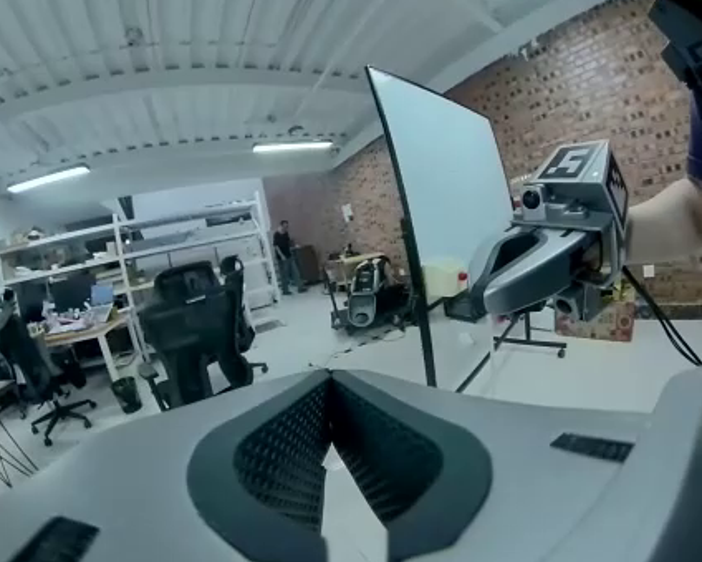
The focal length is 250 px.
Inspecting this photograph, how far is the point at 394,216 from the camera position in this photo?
3.591 metres

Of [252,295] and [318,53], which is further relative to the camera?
[252,295]

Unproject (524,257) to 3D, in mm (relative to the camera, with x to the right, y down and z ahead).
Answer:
(134, -14, 175)

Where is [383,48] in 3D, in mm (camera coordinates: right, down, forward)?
(385, -2311, 1862)

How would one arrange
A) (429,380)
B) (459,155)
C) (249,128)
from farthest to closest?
(249,128) > (459,155) > (429,380)

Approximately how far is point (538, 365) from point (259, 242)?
375.4 cm

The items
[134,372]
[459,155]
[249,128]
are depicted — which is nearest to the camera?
[459,155]

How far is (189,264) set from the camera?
105.7cm

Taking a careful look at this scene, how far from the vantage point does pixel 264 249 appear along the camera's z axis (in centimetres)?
370.5

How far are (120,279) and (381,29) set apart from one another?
4078mm

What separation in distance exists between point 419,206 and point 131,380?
104.20 inches

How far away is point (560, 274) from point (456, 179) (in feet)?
3.307

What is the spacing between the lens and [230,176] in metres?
3.475

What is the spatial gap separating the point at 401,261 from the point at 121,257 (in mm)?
3868

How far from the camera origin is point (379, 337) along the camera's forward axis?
8.763 feet

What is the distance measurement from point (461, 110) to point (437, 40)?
1.700 m

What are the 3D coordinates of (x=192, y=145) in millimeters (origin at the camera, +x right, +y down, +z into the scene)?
(-2255, -1881, 2791)

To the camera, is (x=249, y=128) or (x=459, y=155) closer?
(x=459, y=155)

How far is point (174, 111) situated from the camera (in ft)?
6.545

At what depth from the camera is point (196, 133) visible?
2.604 metres

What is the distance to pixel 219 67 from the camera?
157.5 centimetres

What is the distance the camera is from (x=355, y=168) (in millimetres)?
4000

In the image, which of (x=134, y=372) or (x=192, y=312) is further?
(x=134, y=372)
